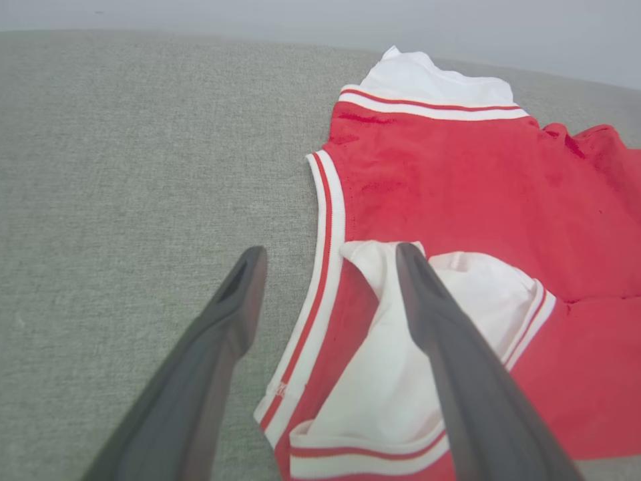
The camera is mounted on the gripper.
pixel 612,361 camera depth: 7 in
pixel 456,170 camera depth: 9 in
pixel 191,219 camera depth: 8 in
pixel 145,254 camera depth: 7 in
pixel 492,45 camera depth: 19 in
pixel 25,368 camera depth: 6 in
